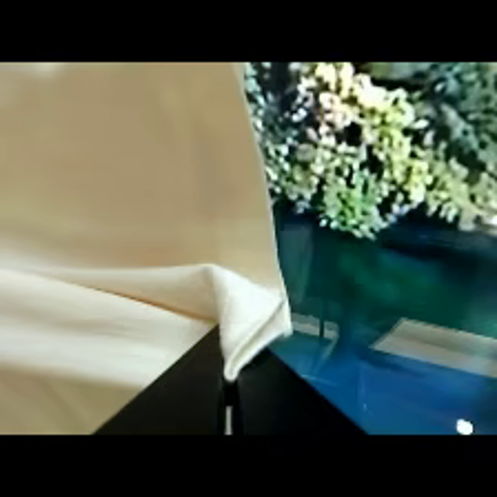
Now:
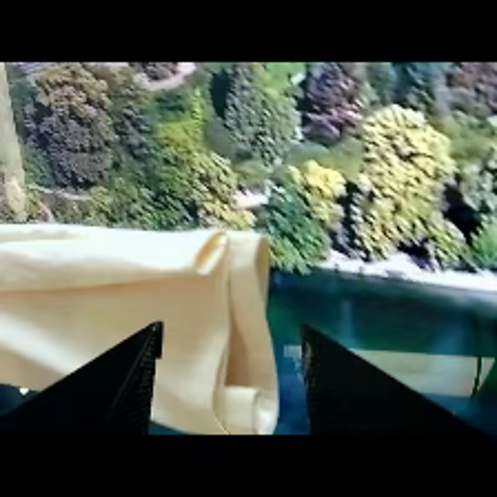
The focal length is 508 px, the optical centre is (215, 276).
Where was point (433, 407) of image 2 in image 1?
on the gripper
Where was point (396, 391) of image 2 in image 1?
on the gripper
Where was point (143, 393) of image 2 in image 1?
on the gripper
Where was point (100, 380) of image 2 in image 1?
on the gripper
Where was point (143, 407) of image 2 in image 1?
on the gripper
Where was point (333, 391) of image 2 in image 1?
on the gripper
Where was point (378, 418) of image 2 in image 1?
on the gripper
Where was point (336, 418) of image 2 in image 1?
on the gripper
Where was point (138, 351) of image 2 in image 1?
on the gripper
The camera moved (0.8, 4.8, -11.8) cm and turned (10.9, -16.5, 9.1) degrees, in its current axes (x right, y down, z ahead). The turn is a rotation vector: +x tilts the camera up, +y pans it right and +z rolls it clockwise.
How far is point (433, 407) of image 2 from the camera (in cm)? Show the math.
In image 1: it moves with the camera, so can't triangulate
Depth by eye ≈ 11.2 cm
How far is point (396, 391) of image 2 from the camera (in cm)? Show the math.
In image 1: it moves with the camera, so can't triangulate
Depth by eye ≈ 11.9 cm
